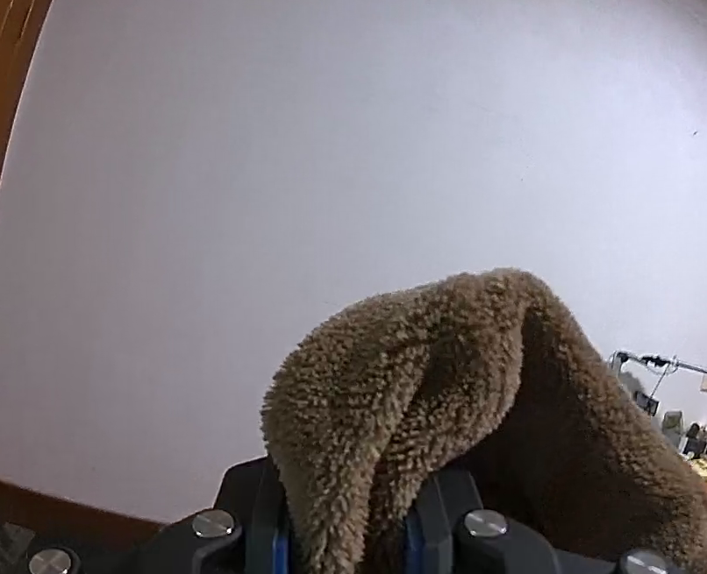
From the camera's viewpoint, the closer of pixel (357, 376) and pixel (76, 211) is pixel (357, 376).
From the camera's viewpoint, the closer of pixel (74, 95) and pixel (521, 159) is pixel (74, 95).
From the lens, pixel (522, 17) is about 1.68 m away.
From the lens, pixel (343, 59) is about 1.61 m away.
